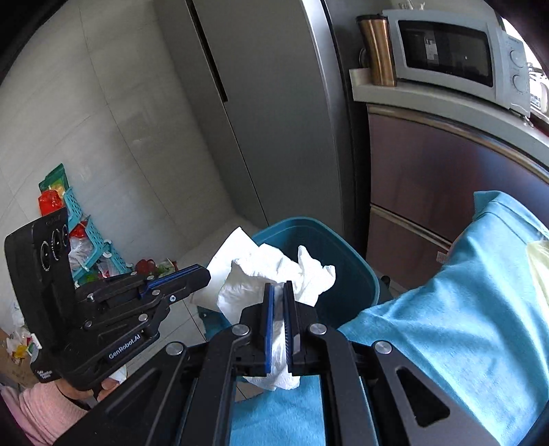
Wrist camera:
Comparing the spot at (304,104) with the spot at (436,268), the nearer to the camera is the spot at (304,104).
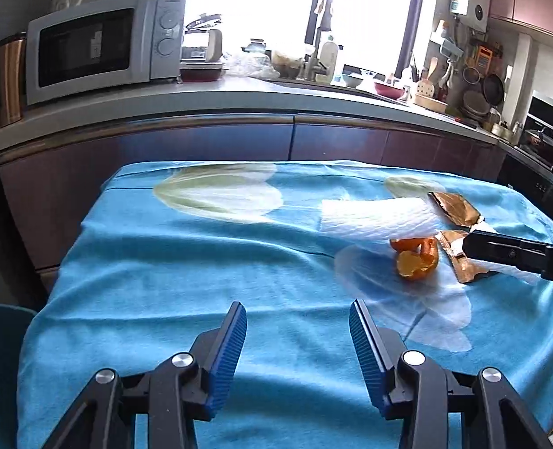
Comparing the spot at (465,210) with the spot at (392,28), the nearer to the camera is the spot at (465,210).
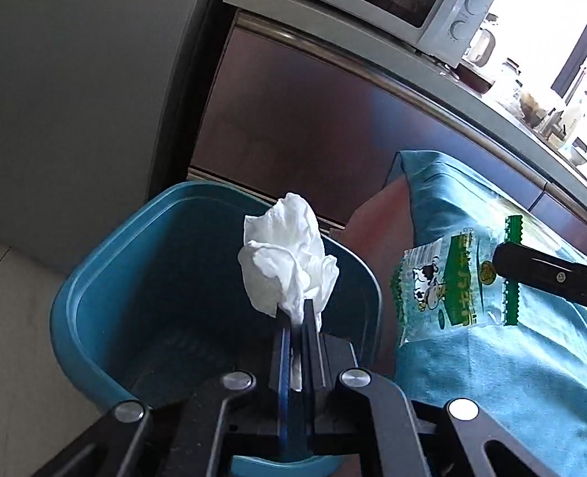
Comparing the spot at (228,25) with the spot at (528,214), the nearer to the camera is the spot at (528,214).
